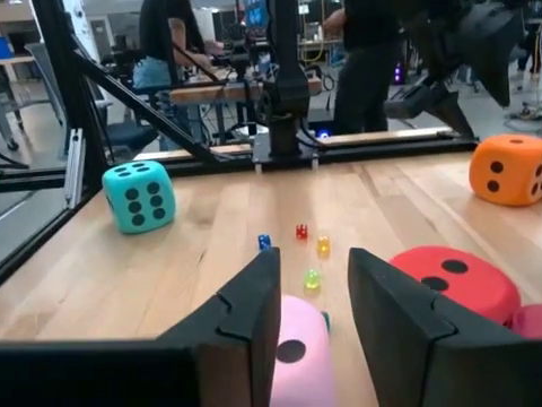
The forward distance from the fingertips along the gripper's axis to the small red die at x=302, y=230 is 32.4 centimeters.
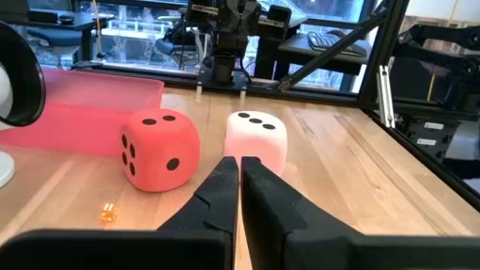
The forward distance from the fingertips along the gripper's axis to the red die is 18.9 centimeters.
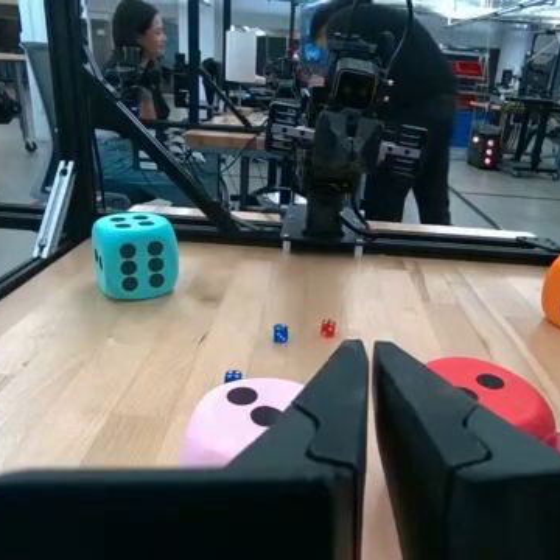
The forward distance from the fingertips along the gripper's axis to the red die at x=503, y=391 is 16.4 centimeters.
